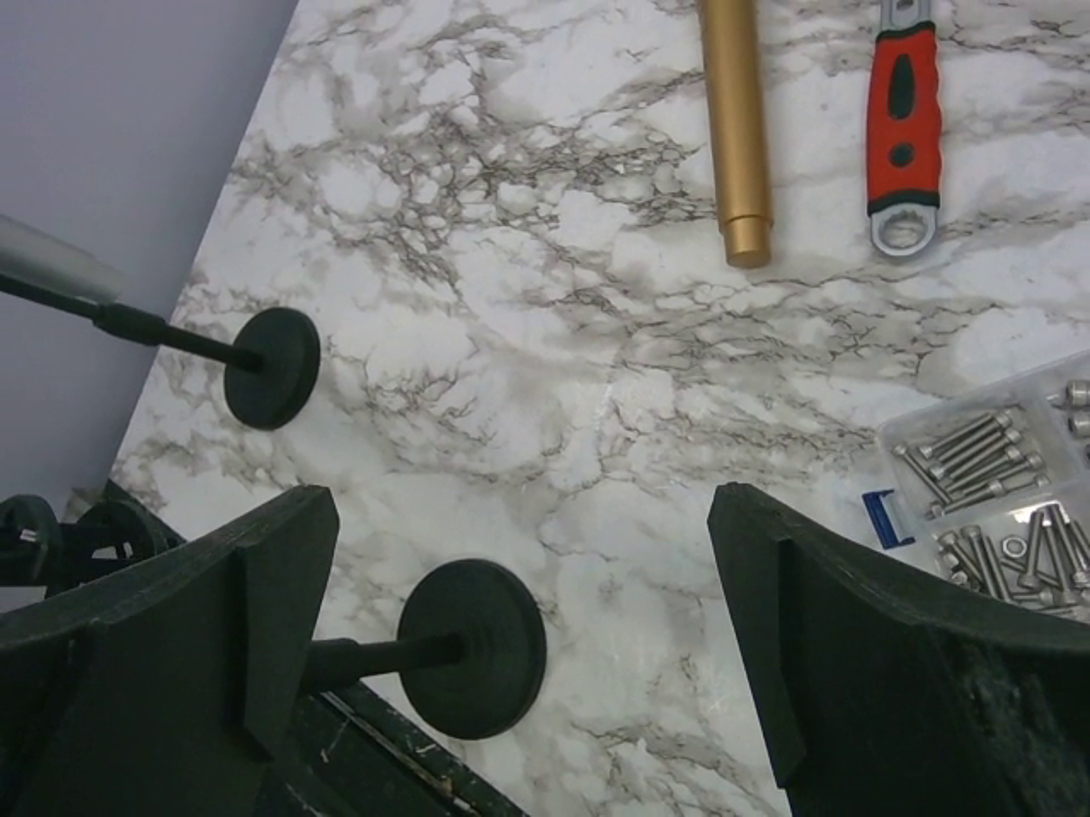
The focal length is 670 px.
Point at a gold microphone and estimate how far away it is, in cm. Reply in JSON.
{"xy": [755, 211], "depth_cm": 37.0}
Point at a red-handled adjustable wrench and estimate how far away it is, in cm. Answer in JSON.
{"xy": [903, 102], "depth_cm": 35.2}
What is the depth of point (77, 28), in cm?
60.0
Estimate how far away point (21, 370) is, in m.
0.64
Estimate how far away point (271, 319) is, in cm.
58.6
